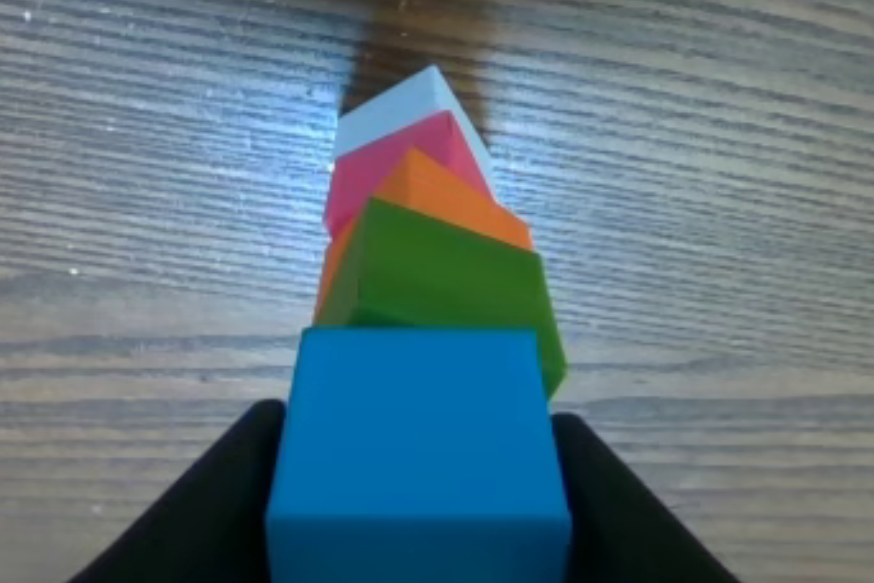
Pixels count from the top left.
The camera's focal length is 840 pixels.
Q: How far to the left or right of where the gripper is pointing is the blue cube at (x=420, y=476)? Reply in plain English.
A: 0.001 m to the right, approximately.
